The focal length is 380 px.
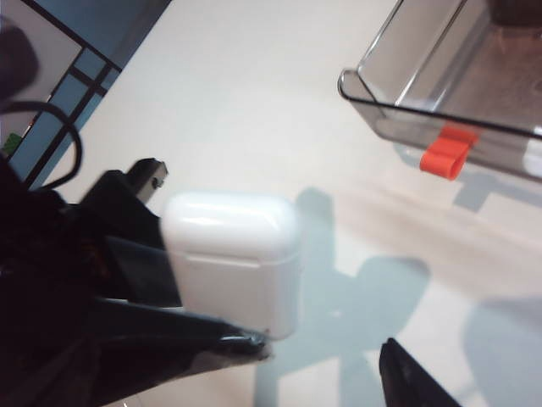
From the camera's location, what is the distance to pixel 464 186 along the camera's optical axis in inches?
9.35

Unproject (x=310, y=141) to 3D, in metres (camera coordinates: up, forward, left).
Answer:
(0.054, 0.338, -0.030)

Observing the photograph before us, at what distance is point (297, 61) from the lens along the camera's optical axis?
40.3 centimetres

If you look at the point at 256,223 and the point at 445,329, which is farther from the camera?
the point at 445,329

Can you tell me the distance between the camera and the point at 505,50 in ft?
0.859

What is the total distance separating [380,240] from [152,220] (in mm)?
158

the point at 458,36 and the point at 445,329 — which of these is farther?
the point at 458,36

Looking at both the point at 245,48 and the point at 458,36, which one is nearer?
the point at 458,36

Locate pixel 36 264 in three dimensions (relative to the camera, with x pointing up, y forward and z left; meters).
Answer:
(-0.023, 0.139, 0.086)

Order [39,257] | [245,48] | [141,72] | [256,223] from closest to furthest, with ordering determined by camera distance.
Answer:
[256,223] → [39,257] → [245,48] → [141,72]

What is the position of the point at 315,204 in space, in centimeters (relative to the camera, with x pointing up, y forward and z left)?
(-0.2, 30.2, -3.1)

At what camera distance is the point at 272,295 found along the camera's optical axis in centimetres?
11.1

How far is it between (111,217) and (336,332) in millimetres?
160

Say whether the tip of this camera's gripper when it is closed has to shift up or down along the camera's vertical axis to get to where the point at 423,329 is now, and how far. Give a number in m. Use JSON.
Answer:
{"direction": "down", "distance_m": 0.034}

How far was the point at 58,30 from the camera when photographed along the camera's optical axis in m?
2.296

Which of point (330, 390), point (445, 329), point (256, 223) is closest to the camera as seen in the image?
point (256, 223)

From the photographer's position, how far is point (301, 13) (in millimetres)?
439

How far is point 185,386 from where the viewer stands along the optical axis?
0.977ft

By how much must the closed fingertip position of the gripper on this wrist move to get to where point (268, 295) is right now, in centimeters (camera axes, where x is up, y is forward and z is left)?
(1.0, 1.5, -0.7)

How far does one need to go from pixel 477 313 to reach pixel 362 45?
0.252 metres

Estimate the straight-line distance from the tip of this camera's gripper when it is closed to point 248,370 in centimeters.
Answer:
19.3

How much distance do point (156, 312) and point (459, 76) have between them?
0.259m

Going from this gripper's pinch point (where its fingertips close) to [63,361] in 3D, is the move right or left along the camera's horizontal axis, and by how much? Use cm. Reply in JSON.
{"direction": "left", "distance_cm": 3.8}

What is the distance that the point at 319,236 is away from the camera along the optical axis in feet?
0.939

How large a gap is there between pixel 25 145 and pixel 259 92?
8.396 ft

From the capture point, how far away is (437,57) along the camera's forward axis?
0.239 m

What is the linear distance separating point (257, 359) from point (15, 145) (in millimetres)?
2790
